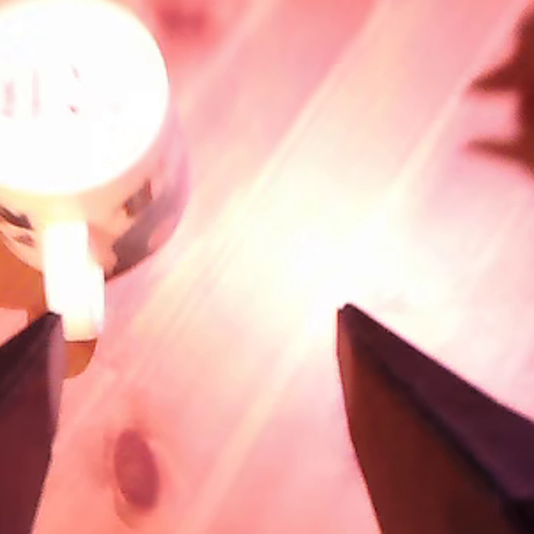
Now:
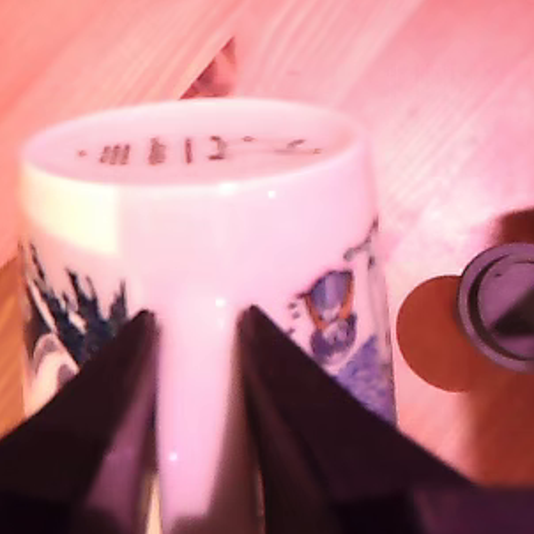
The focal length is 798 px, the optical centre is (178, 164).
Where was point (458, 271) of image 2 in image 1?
hidden
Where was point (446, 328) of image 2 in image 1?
hidden
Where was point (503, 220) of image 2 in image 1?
hidden
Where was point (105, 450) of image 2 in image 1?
on the gripper
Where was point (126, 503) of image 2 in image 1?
on the gripper
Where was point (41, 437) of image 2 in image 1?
on the gripper
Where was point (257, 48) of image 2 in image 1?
out of view
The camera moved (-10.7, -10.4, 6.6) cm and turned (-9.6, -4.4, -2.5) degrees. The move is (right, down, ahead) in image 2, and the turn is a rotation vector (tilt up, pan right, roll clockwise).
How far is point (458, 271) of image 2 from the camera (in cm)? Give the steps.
Same point in image 1: hidden, so can't triangulate
Estimated depth ≈ 27.2 cm
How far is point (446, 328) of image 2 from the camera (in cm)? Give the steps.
Same point in image 1: hidden, so can't triangulate
Estimated depth ≈ 26.7 cm
